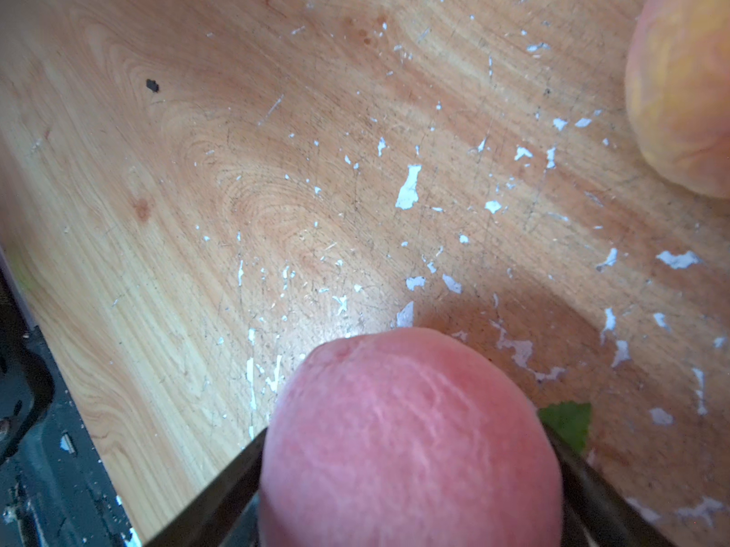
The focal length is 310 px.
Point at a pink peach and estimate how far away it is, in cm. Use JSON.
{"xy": [408, 440], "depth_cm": 6.1}
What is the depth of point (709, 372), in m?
0.10
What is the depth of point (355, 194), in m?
0.15
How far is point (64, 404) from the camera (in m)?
0.20
